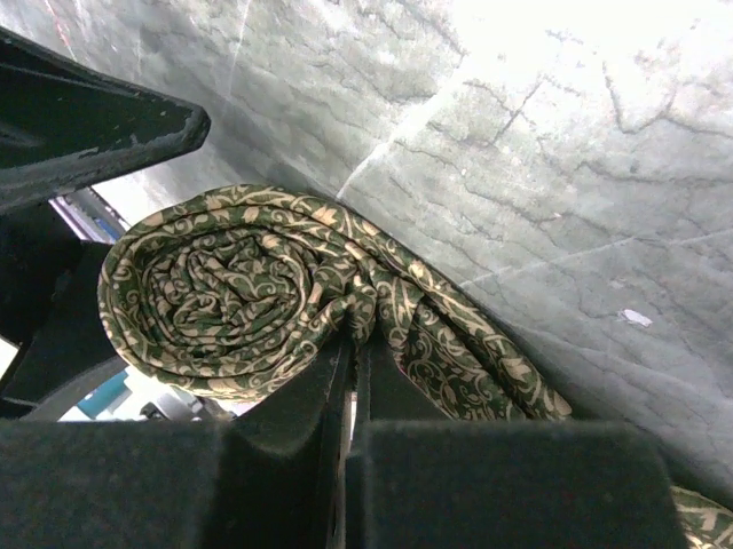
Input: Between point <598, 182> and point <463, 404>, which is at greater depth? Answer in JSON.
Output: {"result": "point <463, 404>"}
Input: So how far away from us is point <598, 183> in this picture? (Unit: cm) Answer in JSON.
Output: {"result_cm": 7.0}
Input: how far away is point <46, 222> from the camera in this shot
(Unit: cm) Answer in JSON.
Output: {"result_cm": 19.3}
